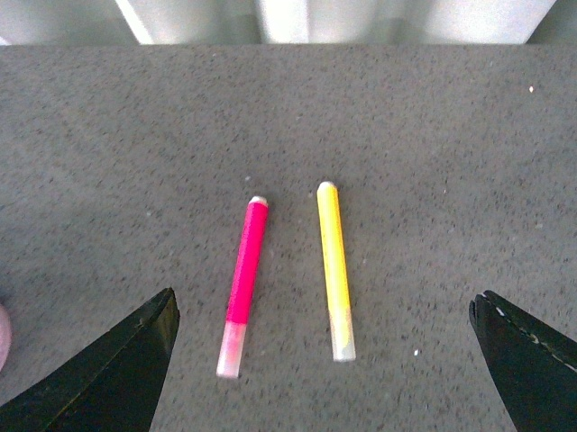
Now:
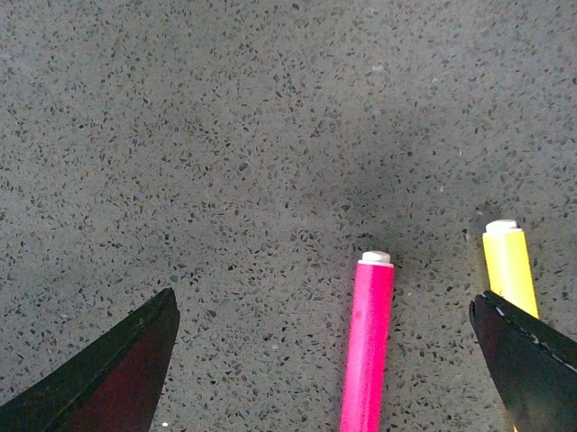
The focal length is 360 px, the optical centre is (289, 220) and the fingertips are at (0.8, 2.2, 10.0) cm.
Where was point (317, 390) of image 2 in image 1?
[222, 274]
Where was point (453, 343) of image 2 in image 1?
[299, 249]
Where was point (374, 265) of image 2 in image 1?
[255, 202]
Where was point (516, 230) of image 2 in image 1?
[333, 188]
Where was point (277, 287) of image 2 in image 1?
[205, 219]
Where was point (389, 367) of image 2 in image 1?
[263, 262]
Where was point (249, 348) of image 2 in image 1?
[186, 252]
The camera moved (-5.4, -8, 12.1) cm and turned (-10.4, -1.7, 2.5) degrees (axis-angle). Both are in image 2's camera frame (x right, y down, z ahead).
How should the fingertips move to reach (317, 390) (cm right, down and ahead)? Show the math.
In image 1: (222, 274)
Lens distortion: small
Without the rotation = (222, 274) rotated by (10.4, 1.7, -2.5) degrees = (235, 211)
Disparity in y = 211 − 390 = -179 px
Pixels from centre = 211 − 220 = -9 px
Depth = (focal length × move down − pixels from centre × move ahead) ÷ disparity = (360 × (-8) − (-9) × 12.1) ÷ (-179) = (-2880 − (-108.9)) ÷ (-179) = -2771.1 ÷ (-179) = 15.5 cm
Right of the camera = (x − centre x) × depth ÷ focal length = (317 − 289) × 15.5 ÷ 360 = 1.2 cm
Down from the camera = (y − centre y) × depth ÷ focal length = (390 − 220) × 15.5 ÷ 360 = 7.3 cm
Offset = (right, down, depth) − fingertips = (1.2, 7.3, 15.5) − (0.8, 2.2, 10.0) = (0.4, 5.1, 5.5) cm
Would closing now pinch that exact spot? no
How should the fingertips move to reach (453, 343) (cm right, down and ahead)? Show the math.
In image 1: (299, 249)
Lens distortion: small
Without the rotation = (299, 249) rotated by (10.4, 1.7, -2.5) degrees = (310, 183)
Disparity in y = 183 − 343 = -160 px
Pixels from centre = 183 − 220 = -37 px
Depth = (focal length × move down − pixels from centre × move ahead) ÷ disparity = (360 × (-8) − (-37) × 12.1) ÷ (-160) = (-2880 − (-447.7)) ÷ (-160) = -2432.3 ÷ (-160) = 15.2 cm
Right of the camera = (x − centre x) × depth ÷ focal length = (453 − 289) × 15.2 ÷ 360 = 6.9 cm
Down from the camera = (y − centre y) × depth ÷ focal length = (343 − 220) × 15.2 ÷ 360 = 5.2 cm
Offset = (right, down, depth) − fingertips = (6.9, 5.2, 15.2) − (0.8, 2.2, 10.0) = (6.1, 3.0, 5.2) cm
Would closing now pinch that exact spot? no
